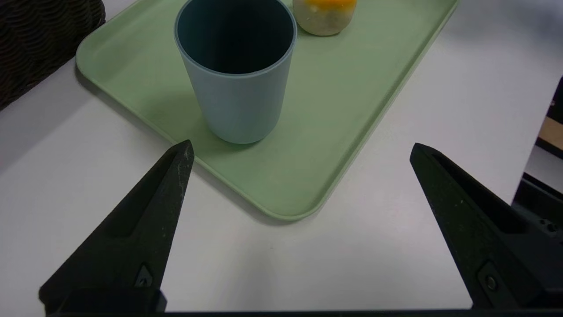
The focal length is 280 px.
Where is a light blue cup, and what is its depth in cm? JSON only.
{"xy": [235, 34], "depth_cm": 21.2}
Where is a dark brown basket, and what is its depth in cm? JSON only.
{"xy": [45, 25], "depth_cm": 22.6}
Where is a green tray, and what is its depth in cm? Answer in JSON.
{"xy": [352, 66], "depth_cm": 29.6}
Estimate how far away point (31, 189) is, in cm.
22.6
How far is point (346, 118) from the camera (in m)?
0.272
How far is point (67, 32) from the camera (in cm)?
24.7
